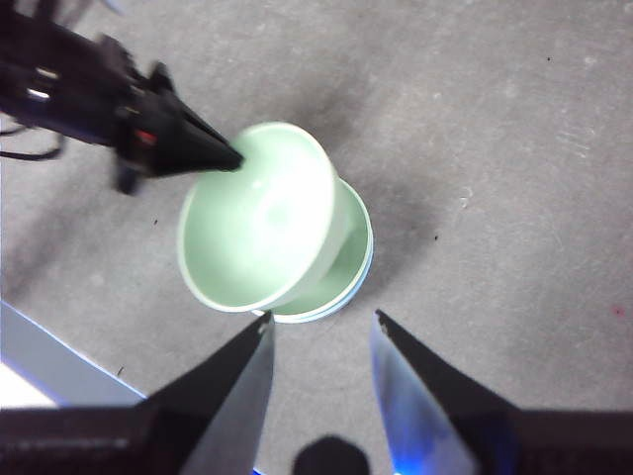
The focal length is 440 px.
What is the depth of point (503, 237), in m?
0.412
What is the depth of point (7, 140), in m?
0.595
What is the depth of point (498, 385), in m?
0.368
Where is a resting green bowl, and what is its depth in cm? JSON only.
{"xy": [262, 232], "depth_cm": 35.8}
